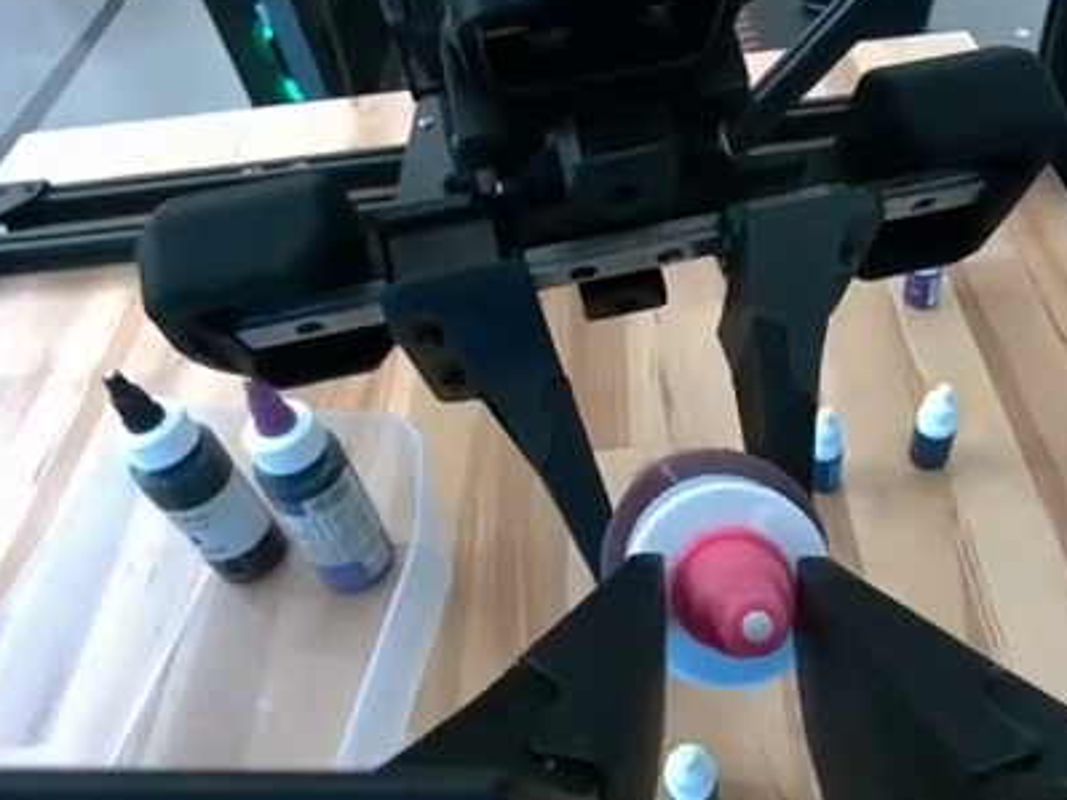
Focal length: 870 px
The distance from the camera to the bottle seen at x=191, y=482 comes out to 34.8 cm.
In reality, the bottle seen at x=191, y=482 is 3.4 cm wide.
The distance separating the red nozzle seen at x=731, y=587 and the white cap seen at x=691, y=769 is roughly 22.0 cm.
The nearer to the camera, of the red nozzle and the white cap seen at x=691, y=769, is the red nozzle.
